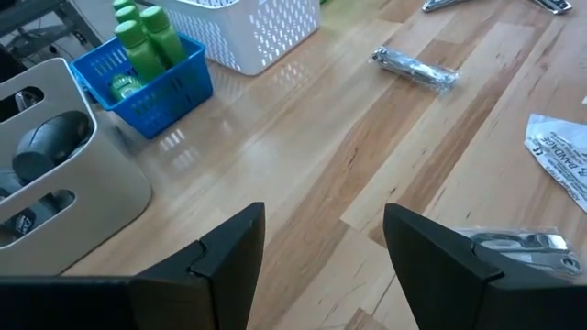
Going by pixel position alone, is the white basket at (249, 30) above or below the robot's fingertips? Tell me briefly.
In the photo, the white basket at (249, 30) is above the robot's fingertips.
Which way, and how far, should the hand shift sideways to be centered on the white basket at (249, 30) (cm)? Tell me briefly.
5.7 cm left, roughly.
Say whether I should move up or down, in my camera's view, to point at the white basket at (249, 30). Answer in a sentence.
The gripper should go up.
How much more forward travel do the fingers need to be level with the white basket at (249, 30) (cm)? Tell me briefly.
Roughly 23.3 cm ahead of the tips.
